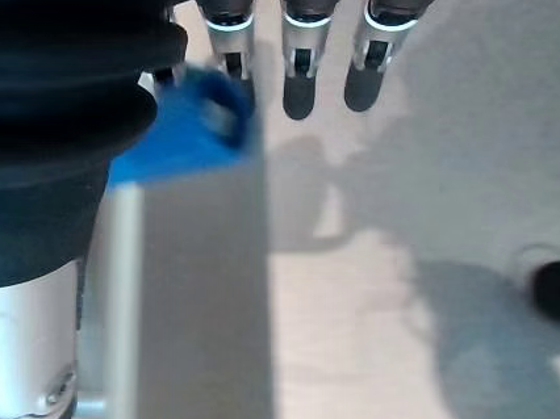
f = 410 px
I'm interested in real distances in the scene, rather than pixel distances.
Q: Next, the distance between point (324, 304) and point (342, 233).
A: 0.092 m
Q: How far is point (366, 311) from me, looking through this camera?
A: 0.498 m
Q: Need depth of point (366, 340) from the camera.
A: 0.492 m
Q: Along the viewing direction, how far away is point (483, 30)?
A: 0.506 m
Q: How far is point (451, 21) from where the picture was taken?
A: 0.527 m
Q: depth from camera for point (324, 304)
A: 0.523 m
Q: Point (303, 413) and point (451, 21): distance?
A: 0.515 m
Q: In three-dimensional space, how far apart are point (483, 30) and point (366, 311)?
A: 0.361 m
